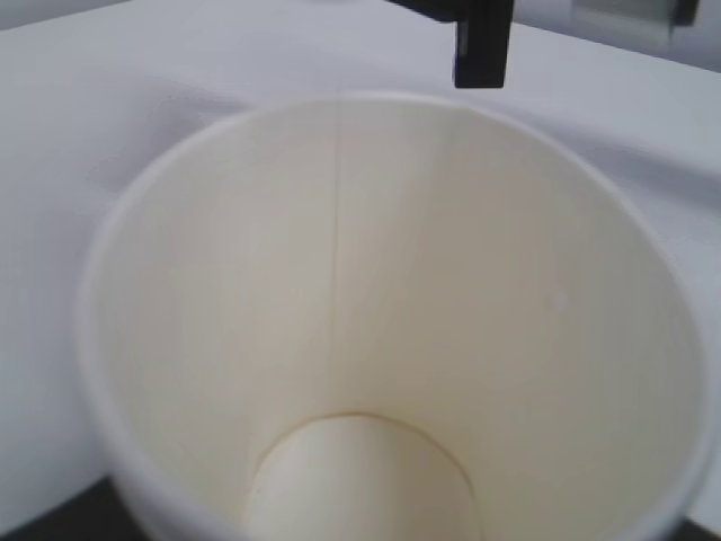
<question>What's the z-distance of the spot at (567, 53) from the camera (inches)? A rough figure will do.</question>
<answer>20</answer>
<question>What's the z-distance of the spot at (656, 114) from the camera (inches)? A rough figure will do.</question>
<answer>16</answer>
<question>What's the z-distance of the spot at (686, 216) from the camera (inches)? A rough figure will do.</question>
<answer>11</answer>
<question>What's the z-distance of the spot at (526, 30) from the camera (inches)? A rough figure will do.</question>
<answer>22</answer>
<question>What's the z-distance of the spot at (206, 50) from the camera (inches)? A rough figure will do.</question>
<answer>16</answer>
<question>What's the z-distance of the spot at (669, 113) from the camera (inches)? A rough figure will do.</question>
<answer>16</answer>
